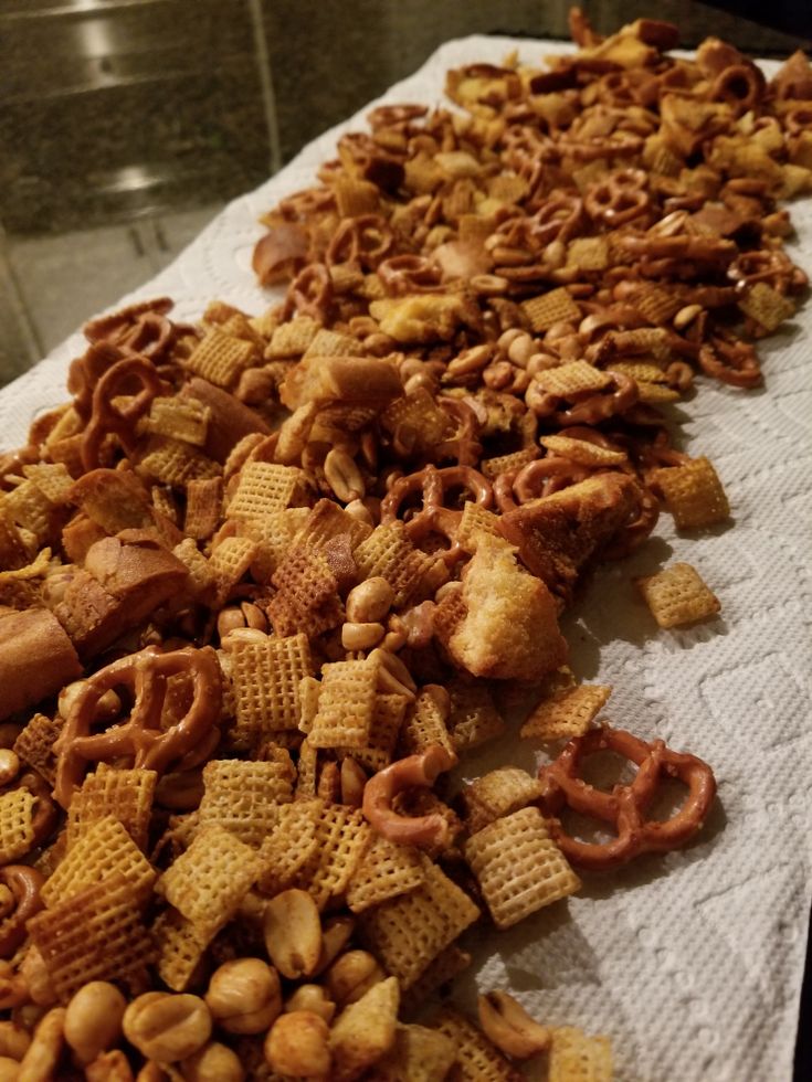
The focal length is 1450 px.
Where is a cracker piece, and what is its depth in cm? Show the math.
Pixel: (418, 924)
Edge pixels: (379, 958), (459, 887)
Size in the image = sqrt((459 - 379)**2 + (958 - 887)**2) = 107 px
Physical size ~ 2.1 cm
Distance from the camera = focal length * physical size / size in the image = 1450 * 2.1 / 107 = 28.5 cm
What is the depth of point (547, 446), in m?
0.363
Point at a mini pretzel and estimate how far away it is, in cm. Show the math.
Pixel: (625, 798)
Edge pixels: (541, 801), (714, 794)
Size in the image = sqrt((714 - 541)**2 + (801 - 794)**2) = 173 px
Physical size ~ 3.6 cm
Distance from the camera = focal length * physical size / size in the image = 1450 * 3.6 / 173 = 30.2 cm
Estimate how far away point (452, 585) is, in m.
0.326
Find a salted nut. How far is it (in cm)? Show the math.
Pixel: (293, 933)
Edge pixels: (290, 890), (297, 979)
Size in the image = sqrt((297 - 290)**2 + (979 - 890)**2) = 89 px
Physical size ~ 1.7 cm
Distance from the camera = focal length * physical size / size in the image = 1450 * 1.7 / 89 = 27.7 cm
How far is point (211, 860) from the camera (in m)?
0.275
